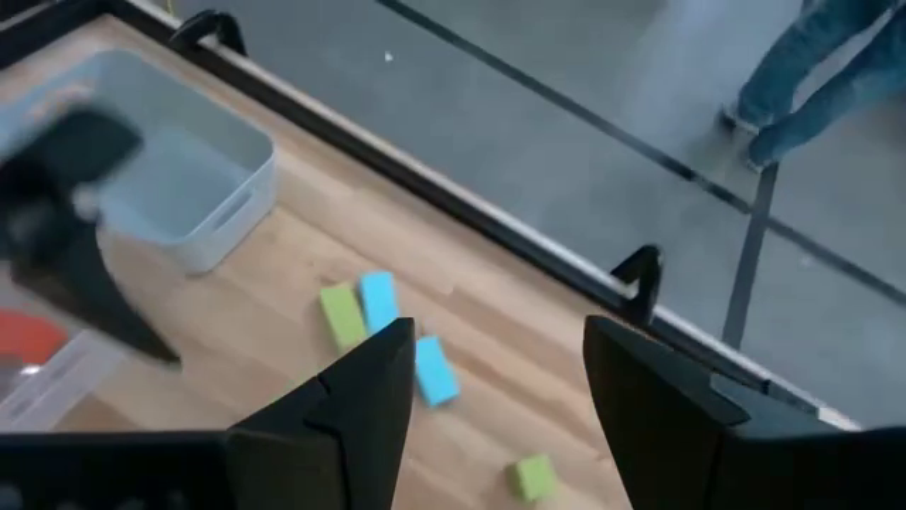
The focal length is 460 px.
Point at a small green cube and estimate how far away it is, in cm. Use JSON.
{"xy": [532, 469], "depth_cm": 39.0}
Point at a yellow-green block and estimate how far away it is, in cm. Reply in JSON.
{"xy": [337, 296], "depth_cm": 43.5}
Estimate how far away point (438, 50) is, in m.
1.906
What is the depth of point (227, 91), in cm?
52.8
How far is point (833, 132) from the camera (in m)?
2.255
